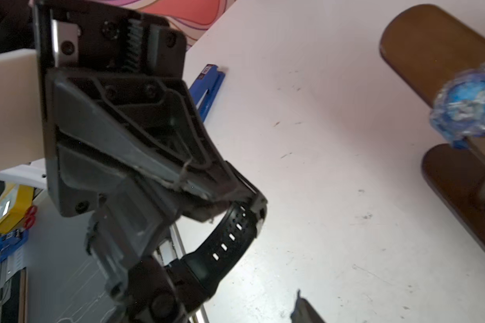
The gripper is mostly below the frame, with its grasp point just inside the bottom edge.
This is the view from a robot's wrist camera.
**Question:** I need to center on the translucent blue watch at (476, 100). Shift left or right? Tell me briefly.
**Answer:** Hmm, right.

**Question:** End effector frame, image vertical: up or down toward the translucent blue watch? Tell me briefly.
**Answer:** Needs to go up.

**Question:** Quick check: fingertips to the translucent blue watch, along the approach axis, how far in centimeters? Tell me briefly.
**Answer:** Around 9.9 centimetres to go.

